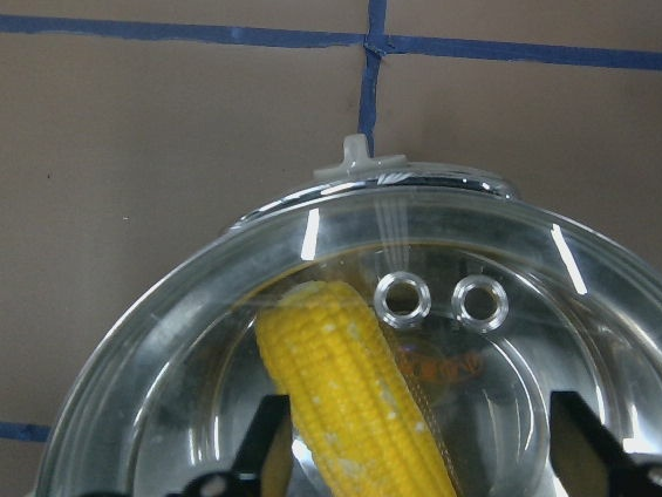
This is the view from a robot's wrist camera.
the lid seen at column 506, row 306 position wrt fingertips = right by 1.9 inches / up by 0.2 inches / forward by 3.7 inches
